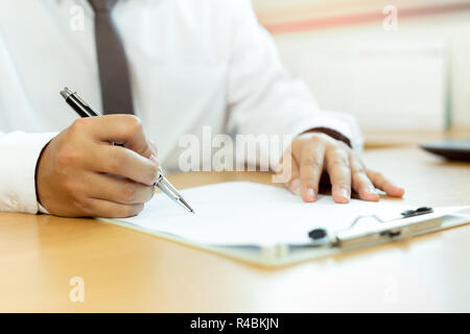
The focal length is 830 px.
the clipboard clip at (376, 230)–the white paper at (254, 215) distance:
0.114m
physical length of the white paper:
0.249m
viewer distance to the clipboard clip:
0.639m
